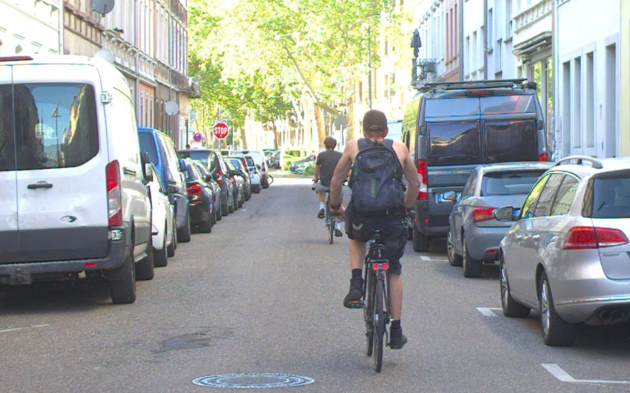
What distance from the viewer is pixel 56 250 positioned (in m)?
18.5

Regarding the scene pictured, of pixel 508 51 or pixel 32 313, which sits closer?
pixel 32 313

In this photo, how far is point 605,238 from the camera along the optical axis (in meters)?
14.1

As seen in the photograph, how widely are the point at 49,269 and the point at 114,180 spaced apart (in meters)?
1.06

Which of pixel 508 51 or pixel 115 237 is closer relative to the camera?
pixel 115 237

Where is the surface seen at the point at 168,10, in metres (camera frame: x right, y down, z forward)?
(-5.81, -7.30, 76.01)

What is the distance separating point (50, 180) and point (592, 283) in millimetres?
6248

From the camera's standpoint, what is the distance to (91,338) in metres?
15.9

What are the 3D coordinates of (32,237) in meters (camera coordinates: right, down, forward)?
(-2.71, 0.39, 18.48)

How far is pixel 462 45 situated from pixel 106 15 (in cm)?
2652

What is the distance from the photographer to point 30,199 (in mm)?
18528

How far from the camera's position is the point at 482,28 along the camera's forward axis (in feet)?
224

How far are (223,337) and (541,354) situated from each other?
8.48 feet

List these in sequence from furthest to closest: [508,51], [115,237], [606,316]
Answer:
1. [508,51]
2. [115,237]
3. [606,316]

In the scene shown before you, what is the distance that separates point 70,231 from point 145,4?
159ft

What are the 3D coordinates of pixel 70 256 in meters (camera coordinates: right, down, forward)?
(-2.35, 0.57, 18.55)

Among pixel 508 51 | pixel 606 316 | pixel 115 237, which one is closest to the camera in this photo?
pixel 606 316

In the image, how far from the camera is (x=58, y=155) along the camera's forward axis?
1856 cm

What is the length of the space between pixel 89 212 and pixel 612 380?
22.6ft

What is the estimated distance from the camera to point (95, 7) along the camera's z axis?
51965 millimetres

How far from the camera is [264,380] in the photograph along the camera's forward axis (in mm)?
12331

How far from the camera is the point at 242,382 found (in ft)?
40.2

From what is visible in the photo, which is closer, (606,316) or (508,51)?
(606,316)
